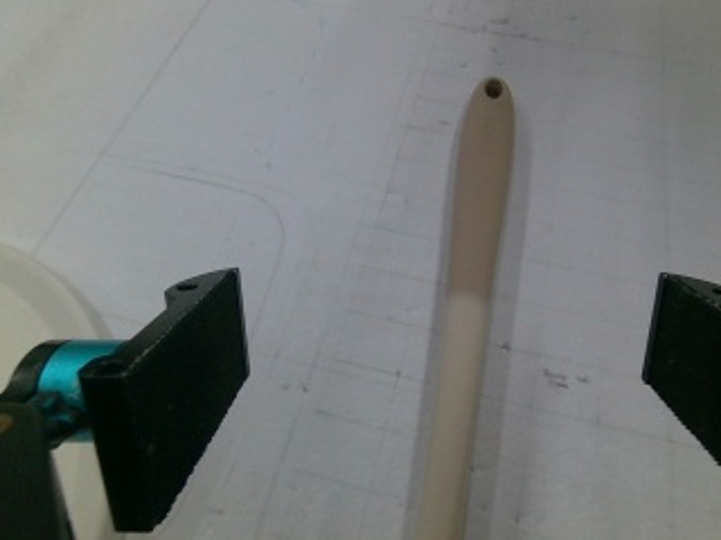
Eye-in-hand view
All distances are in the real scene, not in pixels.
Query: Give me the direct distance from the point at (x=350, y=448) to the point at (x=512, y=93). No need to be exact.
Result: Just about 0.18 m.
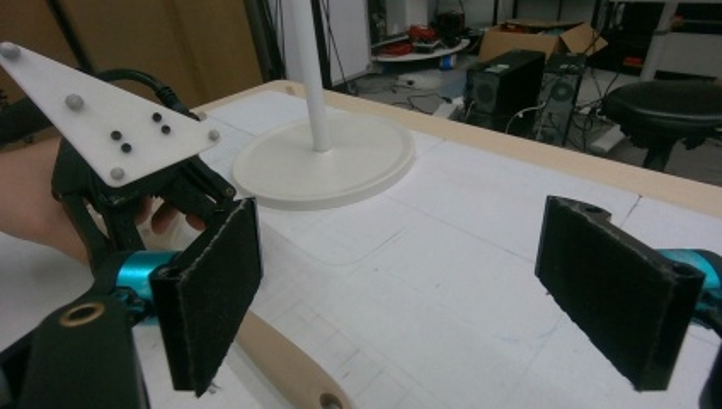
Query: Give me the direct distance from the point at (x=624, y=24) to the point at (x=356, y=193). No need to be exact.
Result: Just about 2.65 m.
